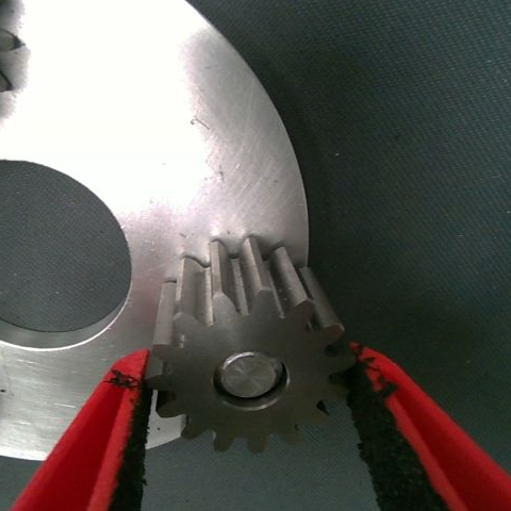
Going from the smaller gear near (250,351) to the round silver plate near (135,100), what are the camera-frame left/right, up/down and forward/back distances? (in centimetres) 2.3 centimetres to the left, 5.1 centimetres up, 0.5 centimetres forward
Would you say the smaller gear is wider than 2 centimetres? yes
